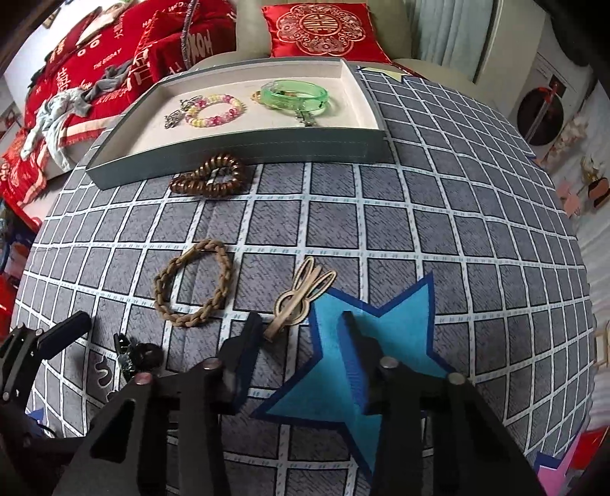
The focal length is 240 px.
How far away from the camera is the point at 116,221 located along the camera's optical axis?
0.535 ft

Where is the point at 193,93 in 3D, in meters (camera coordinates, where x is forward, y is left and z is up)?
(0.261, 0.159, 0.251)

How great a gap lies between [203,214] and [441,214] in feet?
0.596

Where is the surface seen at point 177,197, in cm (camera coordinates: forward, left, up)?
(16.9, 9.9, 5.2)

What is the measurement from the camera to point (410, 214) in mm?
157

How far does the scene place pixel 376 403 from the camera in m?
0.063

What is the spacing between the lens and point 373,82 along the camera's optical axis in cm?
26.7

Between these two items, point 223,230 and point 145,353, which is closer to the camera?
point 145,353

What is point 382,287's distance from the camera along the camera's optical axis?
5.31 inches

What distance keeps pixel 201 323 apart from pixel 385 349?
4.22 inches

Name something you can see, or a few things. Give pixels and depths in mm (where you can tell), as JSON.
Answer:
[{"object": "blue star", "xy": [381, 343]}, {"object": "beige rabbit-shaped clip", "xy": [301, 293], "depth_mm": 132}]

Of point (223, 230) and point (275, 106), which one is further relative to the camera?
point (275, 106)

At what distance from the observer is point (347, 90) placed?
0.237 metres

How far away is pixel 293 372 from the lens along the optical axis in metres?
0.116

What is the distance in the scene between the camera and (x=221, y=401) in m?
0.064

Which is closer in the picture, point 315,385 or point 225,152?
point 315,385

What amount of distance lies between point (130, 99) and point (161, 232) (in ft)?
2.927

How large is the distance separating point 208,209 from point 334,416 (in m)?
0.159
